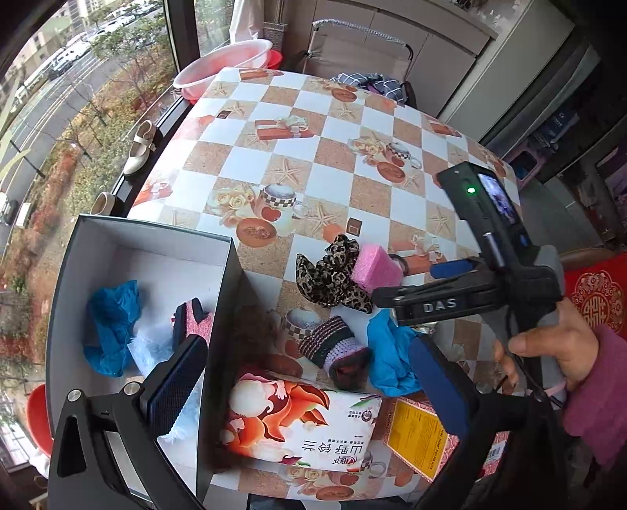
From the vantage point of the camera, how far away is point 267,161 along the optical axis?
339 millimetres

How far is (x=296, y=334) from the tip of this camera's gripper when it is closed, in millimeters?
156

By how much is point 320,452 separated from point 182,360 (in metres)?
0.186

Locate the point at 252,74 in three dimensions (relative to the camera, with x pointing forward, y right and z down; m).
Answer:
(0.386, -0.119, -0.418)

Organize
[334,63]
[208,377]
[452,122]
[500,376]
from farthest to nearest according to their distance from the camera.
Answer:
[452,122]
[334,63]
[500,376]
[208,377]

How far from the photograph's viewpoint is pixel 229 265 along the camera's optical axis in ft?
0.682

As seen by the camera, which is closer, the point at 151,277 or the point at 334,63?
the point at 151,277

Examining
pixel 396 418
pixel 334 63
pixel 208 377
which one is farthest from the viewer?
pixel 334 63

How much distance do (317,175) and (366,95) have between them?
258 millimetres

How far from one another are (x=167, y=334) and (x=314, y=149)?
33.8cm

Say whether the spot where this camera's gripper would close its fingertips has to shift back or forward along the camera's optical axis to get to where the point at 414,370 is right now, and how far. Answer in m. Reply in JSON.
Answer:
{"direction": "back", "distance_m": 0.032}

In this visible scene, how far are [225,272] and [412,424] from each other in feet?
0.816

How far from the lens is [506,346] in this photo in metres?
0.137

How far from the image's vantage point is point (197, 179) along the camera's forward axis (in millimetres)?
316

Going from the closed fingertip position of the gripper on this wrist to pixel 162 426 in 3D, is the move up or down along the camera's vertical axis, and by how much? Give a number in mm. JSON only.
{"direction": "down", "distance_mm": 22}

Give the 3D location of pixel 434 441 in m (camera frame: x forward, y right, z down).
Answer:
(0.159, 0.120, 0.164)

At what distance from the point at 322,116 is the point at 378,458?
0.560 meters

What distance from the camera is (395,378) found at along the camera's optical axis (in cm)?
21.7

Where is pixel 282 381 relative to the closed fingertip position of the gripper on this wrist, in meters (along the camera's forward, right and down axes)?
(0.079, -0.023, 0.072)

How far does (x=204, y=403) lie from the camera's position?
0.537ft

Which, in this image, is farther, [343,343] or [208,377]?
[343,343]

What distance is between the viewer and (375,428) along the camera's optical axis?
10.15 inches

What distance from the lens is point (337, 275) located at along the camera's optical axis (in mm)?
267

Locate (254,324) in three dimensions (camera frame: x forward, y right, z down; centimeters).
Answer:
(27.7, -6.3, 6.7)

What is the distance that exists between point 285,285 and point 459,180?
0.223m

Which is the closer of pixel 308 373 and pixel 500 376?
pixel 308 373

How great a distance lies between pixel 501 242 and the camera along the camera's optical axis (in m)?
0.116
